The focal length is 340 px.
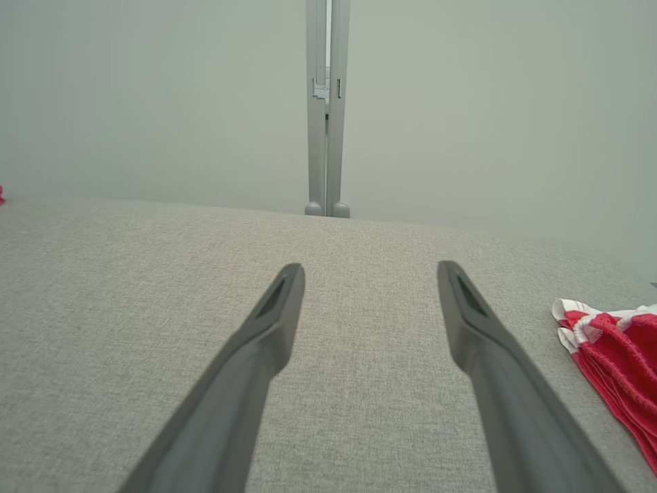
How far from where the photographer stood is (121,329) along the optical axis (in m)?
0.258

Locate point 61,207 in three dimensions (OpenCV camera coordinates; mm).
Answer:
(-339, -49, 448)

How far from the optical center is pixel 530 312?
0.290 meters

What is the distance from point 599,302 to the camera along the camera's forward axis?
308 mm

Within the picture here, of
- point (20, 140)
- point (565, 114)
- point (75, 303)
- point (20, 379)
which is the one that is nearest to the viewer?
point (20, 379)

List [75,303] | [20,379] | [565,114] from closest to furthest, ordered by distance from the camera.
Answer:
[20,379] → [75,303] → [565,114]

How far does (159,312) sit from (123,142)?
59.7 centimetres

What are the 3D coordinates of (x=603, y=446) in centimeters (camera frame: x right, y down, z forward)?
(17.0, 12.4, 18.8)

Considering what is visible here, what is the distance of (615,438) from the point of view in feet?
0.631

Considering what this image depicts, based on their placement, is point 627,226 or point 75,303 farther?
point 627,226

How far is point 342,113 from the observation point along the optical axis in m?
0.636

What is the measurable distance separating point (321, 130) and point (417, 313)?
1.577 feet

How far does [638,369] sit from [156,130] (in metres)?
0.814

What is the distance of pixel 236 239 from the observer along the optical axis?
37.8 cm

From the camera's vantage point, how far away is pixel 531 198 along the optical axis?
2.126ft

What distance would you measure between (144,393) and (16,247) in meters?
0.259

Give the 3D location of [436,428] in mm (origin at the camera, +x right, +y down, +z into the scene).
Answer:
(66, 111, 198)

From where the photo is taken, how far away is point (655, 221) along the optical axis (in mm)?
641

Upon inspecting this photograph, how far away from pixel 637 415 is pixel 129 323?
1.178 ft

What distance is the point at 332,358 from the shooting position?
23.9cm

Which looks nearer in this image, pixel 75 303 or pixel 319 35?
pixel 75 303

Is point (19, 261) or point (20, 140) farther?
point (20, 140)

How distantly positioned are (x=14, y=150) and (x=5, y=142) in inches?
0.92
